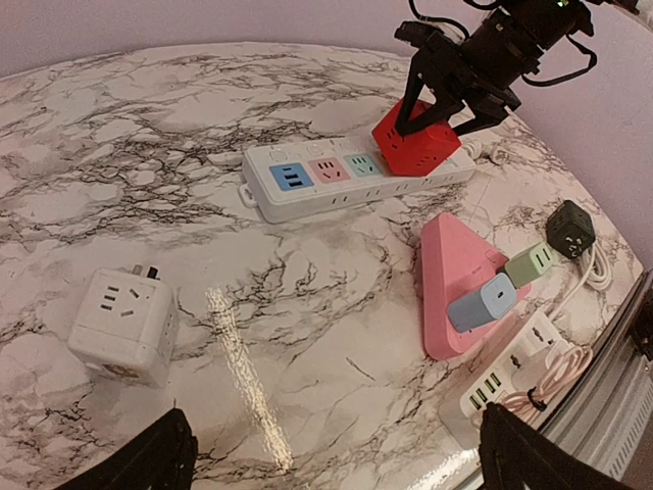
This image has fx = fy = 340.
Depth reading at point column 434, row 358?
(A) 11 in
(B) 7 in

A

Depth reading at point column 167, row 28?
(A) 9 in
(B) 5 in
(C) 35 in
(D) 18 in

D

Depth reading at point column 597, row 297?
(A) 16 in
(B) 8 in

A

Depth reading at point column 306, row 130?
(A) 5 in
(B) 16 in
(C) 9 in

B

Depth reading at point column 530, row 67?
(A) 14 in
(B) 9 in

B

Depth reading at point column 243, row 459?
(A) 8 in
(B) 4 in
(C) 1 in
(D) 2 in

A

